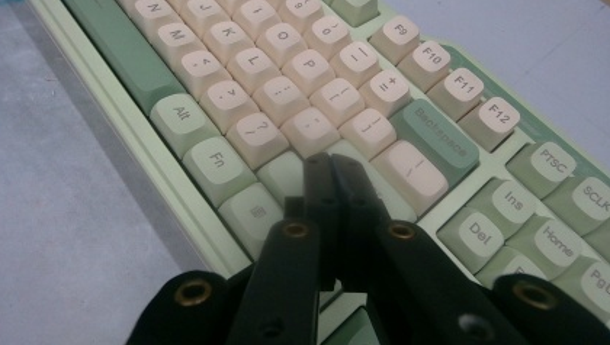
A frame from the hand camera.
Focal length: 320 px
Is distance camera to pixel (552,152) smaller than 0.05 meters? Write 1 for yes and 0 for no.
0
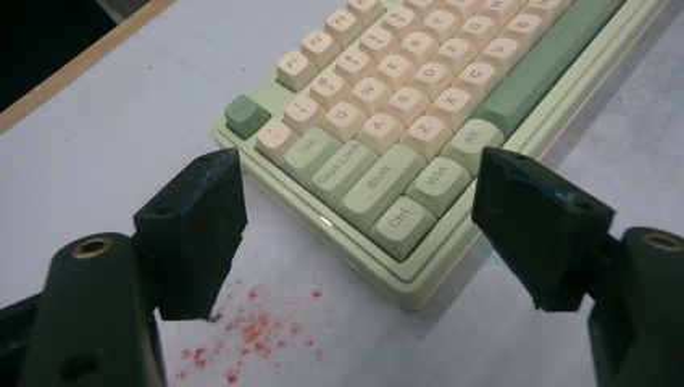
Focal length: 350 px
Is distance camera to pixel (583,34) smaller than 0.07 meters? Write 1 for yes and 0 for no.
0
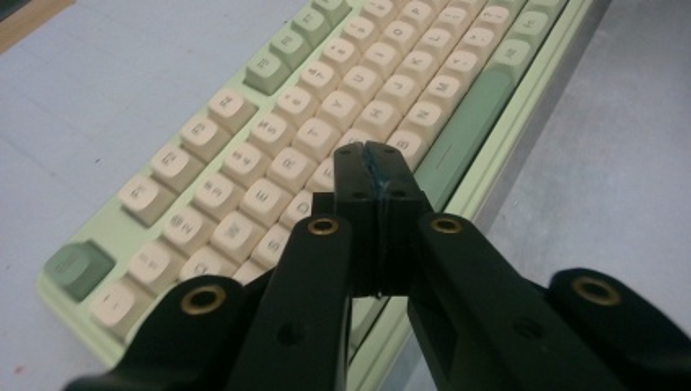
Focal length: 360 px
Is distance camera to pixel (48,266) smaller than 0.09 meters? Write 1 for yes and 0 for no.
0
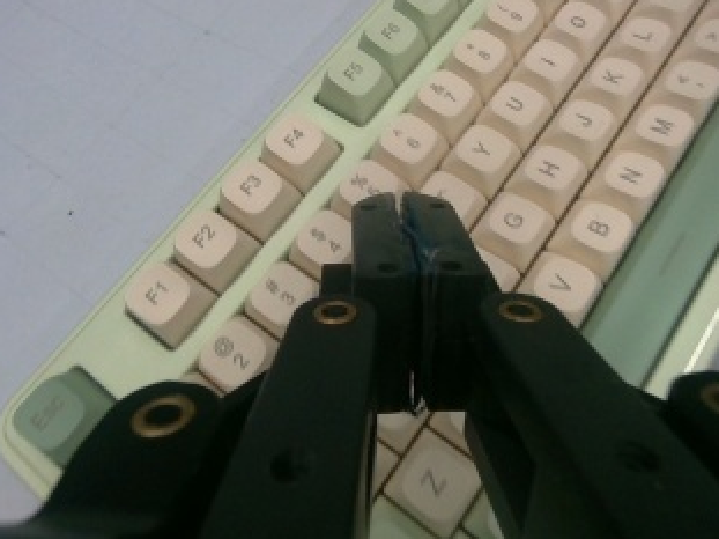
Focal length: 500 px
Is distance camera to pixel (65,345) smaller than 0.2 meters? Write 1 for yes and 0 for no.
1
